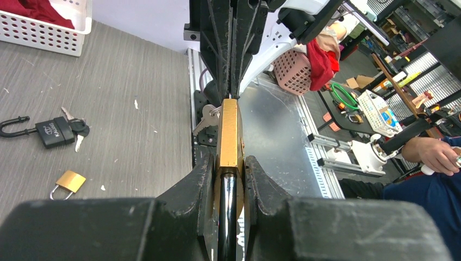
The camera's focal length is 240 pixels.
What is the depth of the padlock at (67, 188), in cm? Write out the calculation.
True size ≈ 3.8 cm
Edge pixels: (57, 180), (74, 193)
Size in the image = sqrt((74 - 57)^2 + (193 - 180)^2) = 21 px
Distance = focal length * true size / size in the image = 240 * 3.8 / 21 = 43.4 cm
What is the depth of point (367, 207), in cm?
3.4
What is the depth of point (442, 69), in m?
3.078
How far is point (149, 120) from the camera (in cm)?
60.2
